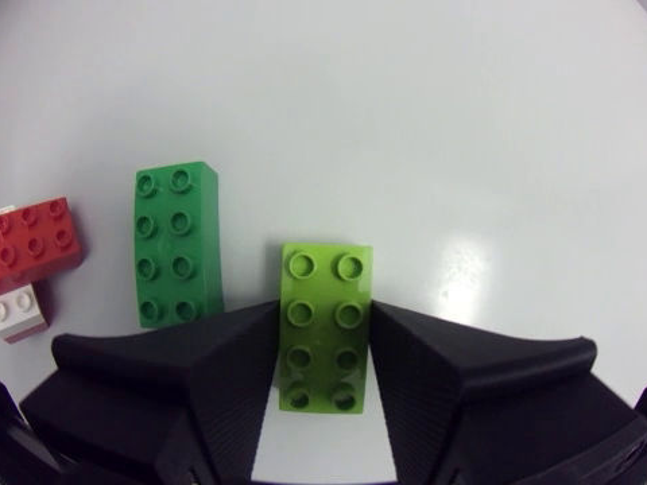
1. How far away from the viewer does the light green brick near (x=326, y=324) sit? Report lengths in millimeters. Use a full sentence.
In camera coordinates, the light green brick near (x=326, y=324) has a depth of 99 millimeters.
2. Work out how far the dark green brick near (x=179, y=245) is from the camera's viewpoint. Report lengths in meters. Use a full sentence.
In this image, the depth of the dark green brick near (x=179, y=245) is roughly 0.104 meters.
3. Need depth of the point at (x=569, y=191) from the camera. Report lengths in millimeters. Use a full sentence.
Measured from the camera, the point at (x=569, y=191) is 125 millimeters away.
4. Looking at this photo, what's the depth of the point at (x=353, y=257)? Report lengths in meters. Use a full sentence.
The point at (x=353, y=257) has a depth from the camera of 0.098 meters.
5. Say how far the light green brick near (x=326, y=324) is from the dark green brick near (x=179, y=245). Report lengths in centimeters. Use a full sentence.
In the real scene, the light green brick near (x=326, y=324) and the dark green brick near (x=179, y=245) are separated by 5.9 centimeters, point to point.
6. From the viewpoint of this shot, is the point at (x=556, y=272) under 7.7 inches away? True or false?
True
